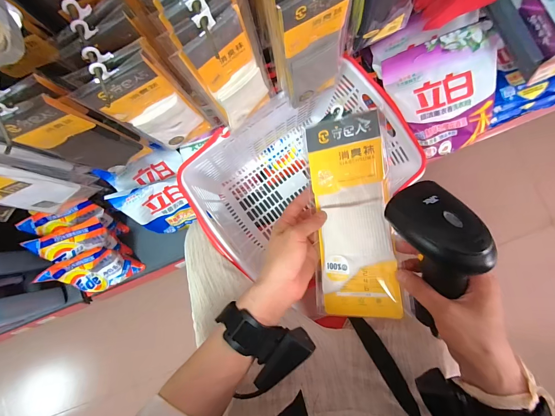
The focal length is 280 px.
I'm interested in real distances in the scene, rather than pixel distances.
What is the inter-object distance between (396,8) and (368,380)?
56.4 centimetres

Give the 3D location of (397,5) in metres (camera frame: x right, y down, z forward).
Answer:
(0.194, -0.328, 0.454)

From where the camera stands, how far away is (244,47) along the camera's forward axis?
1.217ft

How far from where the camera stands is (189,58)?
0.330m

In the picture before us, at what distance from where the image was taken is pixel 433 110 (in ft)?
2.295

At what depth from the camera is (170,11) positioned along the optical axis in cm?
32.0

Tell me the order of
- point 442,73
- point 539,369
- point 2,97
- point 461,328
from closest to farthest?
point 461,328, point 2,97, point 442,73, point 539,369

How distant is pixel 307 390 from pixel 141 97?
442mm

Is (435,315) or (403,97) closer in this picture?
(435,315)

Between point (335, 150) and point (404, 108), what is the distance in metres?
0.462

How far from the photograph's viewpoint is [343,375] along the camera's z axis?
369 millimetres

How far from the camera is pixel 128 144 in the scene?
1.662ft

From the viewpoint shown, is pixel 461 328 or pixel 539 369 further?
pixel 539 369

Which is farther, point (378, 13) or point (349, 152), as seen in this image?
point (378, 13)

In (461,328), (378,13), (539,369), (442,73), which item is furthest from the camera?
(539,369)

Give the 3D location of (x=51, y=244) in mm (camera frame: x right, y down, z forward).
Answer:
(-603, 99, 748)

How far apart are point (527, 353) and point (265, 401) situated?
1269mm

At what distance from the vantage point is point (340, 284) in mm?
328

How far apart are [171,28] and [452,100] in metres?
0.671

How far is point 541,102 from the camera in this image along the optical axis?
75.0 cm

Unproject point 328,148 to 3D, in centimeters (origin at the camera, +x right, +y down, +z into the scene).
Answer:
(6.4, -7.5, 35.0)

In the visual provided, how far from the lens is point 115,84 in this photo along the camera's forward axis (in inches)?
13.17

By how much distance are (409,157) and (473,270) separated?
0.401 m
